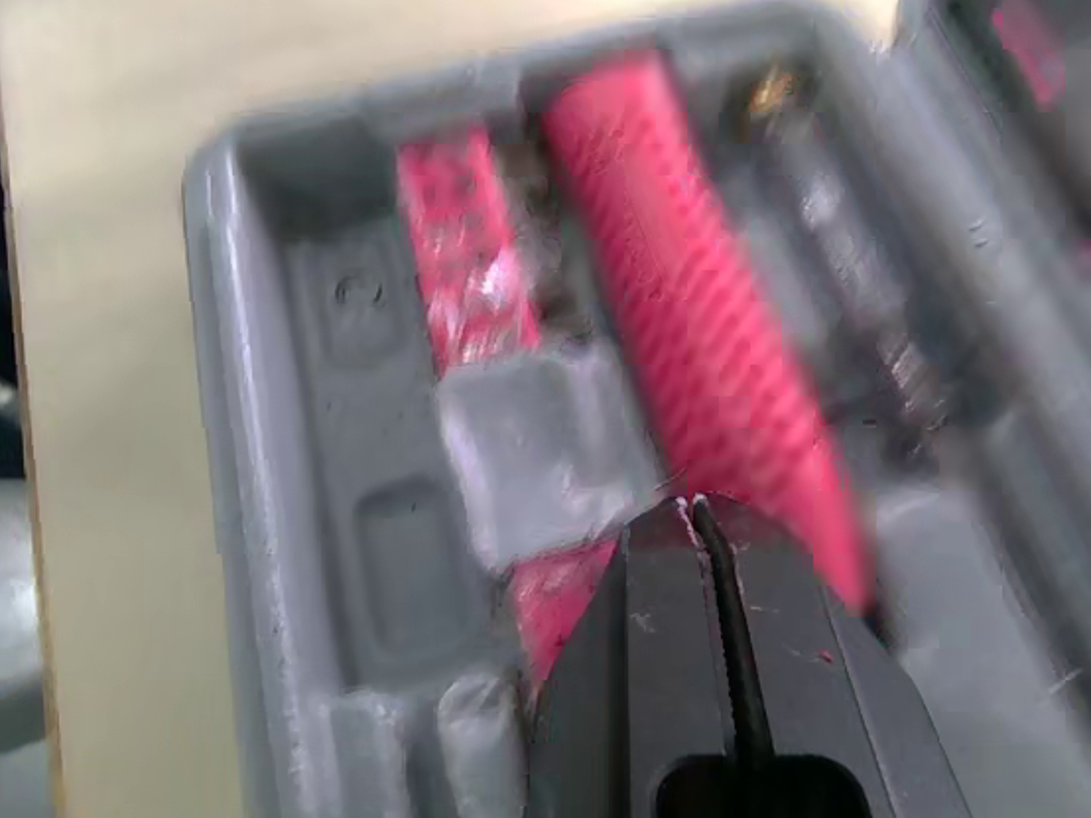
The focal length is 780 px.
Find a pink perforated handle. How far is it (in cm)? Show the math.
Pixel: (731, 405)
Endpoints: (639, 379), (772, 319)
Size in pixels = sqrt((772 - 639)^2 + (379 - 319)^2) = 146 px
Real size ≈ 2.1 cm
Distance = focal length * real size / size in pixels = 780 * 2.1 / 146 = 11.2 cm
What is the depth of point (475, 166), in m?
0.125
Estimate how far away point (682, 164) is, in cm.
11.9
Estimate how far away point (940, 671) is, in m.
0.097
